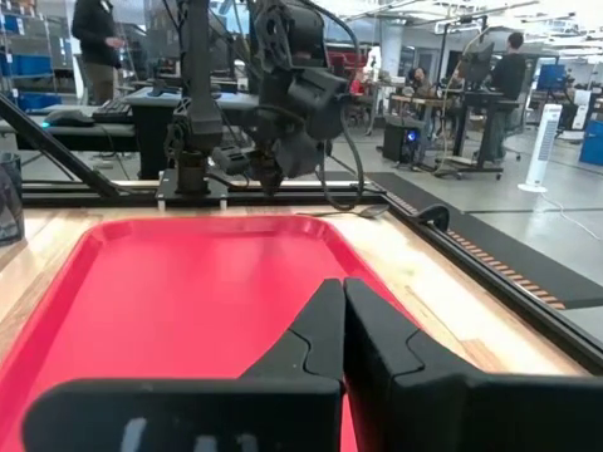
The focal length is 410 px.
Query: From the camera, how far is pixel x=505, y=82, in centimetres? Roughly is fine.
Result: 450 cm.
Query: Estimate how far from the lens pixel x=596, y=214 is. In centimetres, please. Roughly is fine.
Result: 363 cm.
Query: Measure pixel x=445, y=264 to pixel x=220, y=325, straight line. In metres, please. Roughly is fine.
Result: 0.33 m.
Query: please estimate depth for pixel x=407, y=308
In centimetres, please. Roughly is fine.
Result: 45 cm.
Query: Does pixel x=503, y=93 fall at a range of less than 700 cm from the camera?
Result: Yes.
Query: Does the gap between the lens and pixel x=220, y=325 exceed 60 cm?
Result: No.
